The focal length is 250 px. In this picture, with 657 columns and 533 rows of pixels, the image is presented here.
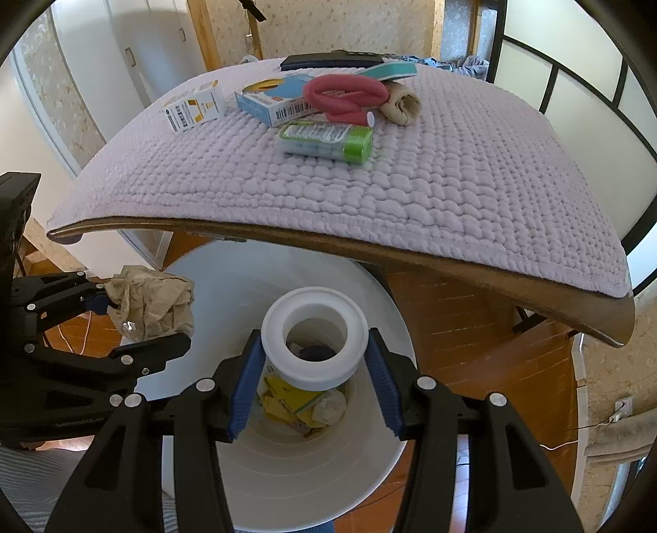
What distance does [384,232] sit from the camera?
0.12 meters

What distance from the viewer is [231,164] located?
158 millimetres

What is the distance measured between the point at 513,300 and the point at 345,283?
12.3cm

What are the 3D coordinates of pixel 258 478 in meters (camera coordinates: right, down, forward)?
(-0.062, 0.218, 0.206)

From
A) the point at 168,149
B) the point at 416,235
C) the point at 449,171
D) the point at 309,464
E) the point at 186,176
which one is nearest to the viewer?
the point at 416,235

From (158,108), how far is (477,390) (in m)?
1.20

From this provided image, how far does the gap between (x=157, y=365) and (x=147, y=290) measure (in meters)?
0.04

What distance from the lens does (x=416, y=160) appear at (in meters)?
0.15

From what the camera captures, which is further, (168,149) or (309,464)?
(309,464)

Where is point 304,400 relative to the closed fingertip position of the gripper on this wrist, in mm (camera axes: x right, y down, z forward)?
(-16, 128, 181)

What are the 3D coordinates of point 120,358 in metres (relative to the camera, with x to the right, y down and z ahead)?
(-0.089, 0.037, 0.086)

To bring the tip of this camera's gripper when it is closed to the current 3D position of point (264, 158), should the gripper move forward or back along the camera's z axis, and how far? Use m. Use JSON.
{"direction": "forward", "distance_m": 0.028}

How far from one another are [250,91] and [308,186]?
0.478 feet

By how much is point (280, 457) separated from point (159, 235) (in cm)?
116.6

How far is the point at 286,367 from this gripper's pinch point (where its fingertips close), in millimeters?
33

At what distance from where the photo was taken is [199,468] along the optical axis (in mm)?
43

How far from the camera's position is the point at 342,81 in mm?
141

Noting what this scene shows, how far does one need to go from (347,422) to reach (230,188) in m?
0.29

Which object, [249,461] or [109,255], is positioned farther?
[109,255]

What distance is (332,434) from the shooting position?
29.2cm

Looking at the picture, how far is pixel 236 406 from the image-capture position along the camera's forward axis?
7.1 centimetres

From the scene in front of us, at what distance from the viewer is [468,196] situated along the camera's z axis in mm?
129

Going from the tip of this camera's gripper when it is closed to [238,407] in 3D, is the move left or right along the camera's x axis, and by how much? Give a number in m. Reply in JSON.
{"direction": "left", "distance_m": 0.026}

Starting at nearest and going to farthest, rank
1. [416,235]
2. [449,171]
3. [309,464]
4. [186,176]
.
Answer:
[416,235]
[449,171]
[186,176]
[309,464]

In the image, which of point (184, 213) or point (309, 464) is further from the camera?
point (309, 464)

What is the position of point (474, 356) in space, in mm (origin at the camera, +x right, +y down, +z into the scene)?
(608, 304, 807)

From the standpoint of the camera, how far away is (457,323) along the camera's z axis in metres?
0.88
